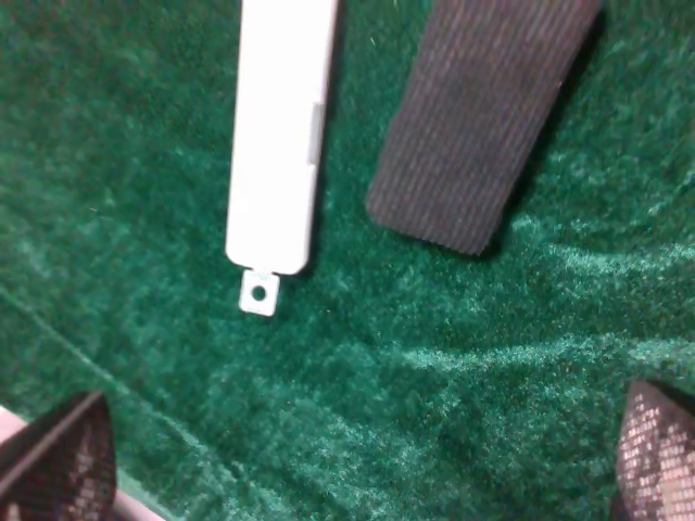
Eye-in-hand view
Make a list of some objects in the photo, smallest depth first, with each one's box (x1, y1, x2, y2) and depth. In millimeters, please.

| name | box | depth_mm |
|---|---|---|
| black ribbed fabric strip | [367, 0, 602, 254] | 238 |
| white plastic strip | [226, 0, 338, 316] | 263 |

